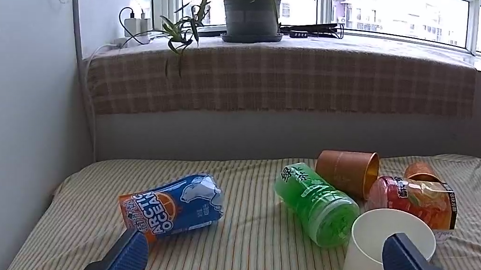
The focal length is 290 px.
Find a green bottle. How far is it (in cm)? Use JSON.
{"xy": [327, 214], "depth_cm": 29.9}
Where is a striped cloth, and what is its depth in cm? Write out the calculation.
Pixel: (369, 76)
Edge pixels: (280, 110), (281, 42)
Apparent size = √((281 - 280)² + (110 - 42)²) = 68 px
Physical size ≈ 13.9 cm
Distance = focal length × physical size / apparent size = 290 × 13.9 / 68 = 59.3 cm
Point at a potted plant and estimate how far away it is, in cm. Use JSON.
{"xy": [252, 4], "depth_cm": 58.3}
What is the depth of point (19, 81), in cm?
34.2
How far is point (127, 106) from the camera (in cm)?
57.4
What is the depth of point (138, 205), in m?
0.296
